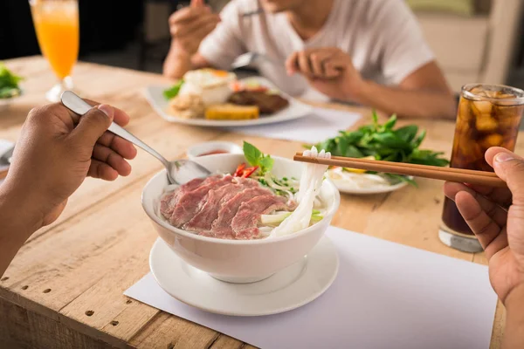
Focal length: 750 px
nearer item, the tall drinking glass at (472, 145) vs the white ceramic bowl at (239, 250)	The white ceramic bowl
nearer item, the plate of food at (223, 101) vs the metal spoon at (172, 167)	The metal spoon
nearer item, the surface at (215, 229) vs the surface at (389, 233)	The surface at (215, 229)
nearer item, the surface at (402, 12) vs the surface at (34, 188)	The surface at (34, 188)
